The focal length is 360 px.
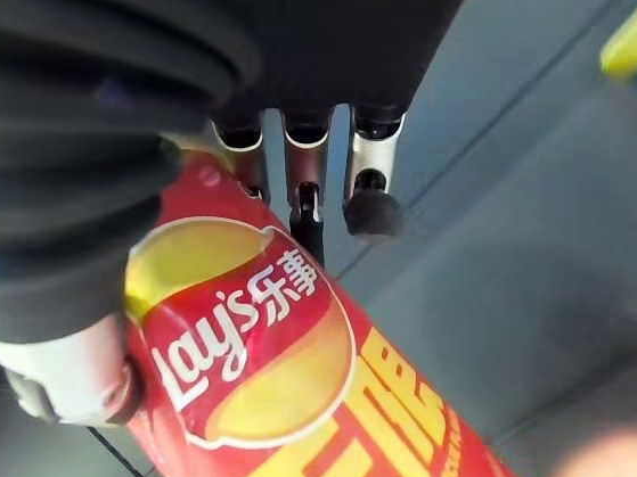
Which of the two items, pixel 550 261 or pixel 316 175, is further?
pixel 550 261

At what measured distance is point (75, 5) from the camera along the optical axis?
41mm

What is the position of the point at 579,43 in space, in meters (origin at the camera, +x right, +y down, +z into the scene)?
(0.193, -0.144, 0.278)

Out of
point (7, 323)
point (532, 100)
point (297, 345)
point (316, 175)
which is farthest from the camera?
point (532, 100)

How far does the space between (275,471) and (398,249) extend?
0.300 metres

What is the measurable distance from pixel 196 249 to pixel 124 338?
1.02 inches

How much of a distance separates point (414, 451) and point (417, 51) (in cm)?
8.7

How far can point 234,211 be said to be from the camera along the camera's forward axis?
10.0cm

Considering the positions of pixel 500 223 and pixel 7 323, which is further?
pixel 500 223

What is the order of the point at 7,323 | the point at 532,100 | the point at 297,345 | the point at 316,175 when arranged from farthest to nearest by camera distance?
the point at 532,100 > the point at 316,175 > the point at 297,345 > the point at 7,323

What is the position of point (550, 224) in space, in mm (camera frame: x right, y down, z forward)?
(189, -11, 305)

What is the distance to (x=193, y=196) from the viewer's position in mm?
99

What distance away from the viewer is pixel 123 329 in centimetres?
7.6

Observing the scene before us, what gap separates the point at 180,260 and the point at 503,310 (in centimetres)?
31.7

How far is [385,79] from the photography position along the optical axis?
0.084 meters

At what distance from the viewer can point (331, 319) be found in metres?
0.091

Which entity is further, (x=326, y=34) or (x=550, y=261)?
(x=550, y=261)

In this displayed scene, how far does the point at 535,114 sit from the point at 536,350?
0.650 feet

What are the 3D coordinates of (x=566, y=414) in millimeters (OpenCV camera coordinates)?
(213, 152, 319)

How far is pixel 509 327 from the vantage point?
0.329 m

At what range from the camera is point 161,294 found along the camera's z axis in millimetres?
84

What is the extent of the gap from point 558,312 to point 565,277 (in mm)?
31

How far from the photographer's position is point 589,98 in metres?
0.281
